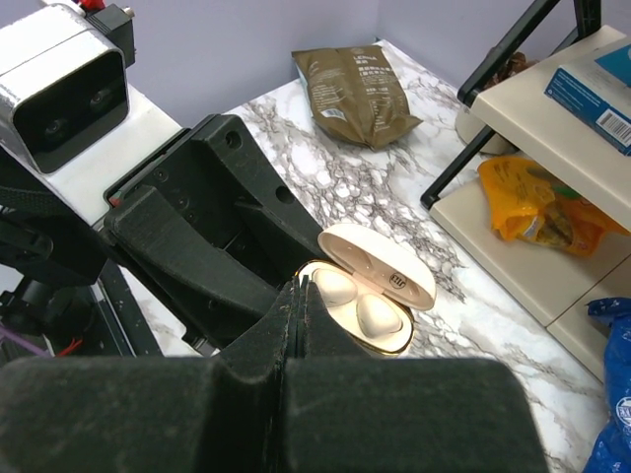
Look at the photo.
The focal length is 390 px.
- point column 295, row 139 depth (centimetres): 71.5
- less depth (point column 522, row 95 vs point column 174, row 81): point column 522, row 95
- more distant: point column 19, row 245 or point column 43, row 34: point column 19, row 245
- further back: point column 460, row 268 or point column 133, row 131: point column 460, row 268
- dist point column 43, row 34 to point column 174, row 81 (centimetres): 63.7
